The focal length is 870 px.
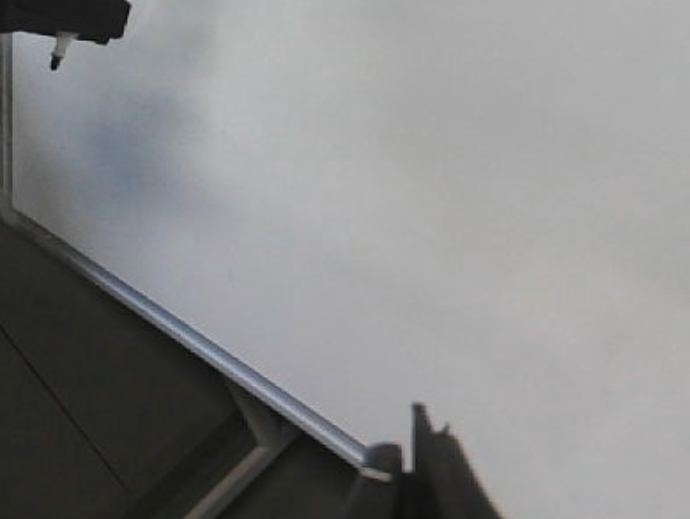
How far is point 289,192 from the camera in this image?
563mm

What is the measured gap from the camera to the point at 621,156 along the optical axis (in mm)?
395

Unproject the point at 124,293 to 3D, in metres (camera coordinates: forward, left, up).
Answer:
(0.724, 0.178, -0.027)

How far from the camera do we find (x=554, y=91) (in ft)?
1.36

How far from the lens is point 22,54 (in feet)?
2.50

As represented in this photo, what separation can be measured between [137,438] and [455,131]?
0.92 meters

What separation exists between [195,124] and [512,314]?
280mm

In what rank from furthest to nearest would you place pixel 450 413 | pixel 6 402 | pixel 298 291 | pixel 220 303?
pixel 6 402
pixel 220 303
pixel 298 291
pixel 450 413

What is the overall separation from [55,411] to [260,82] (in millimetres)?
718

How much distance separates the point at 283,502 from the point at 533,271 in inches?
40.27

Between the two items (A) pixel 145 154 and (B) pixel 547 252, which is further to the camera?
(A) pixel 145 154

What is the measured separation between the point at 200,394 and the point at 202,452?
0.382 feet

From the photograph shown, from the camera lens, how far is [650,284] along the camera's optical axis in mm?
396

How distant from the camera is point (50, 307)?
1.05 meters

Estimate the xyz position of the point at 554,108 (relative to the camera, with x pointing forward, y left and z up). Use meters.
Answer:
(0.416, -0.101, 0.073)

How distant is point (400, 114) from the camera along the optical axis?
1.595 ft

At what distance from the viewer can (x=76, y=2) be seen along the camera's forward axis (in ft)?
1.53

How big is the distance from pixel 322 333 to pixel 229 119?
0.517ft

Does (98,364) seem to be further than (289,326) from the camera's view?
Yes

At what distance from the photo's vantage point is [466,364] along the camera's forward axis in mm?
483

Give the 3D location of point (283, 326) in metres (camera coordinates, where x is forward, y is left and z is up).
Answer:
(0.592, 0.041, -0.045)

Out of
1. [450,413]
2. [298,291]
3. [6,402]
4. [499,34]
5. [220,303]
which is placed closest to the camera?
[499,34]

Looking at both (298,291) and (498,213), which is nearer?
(498,213)
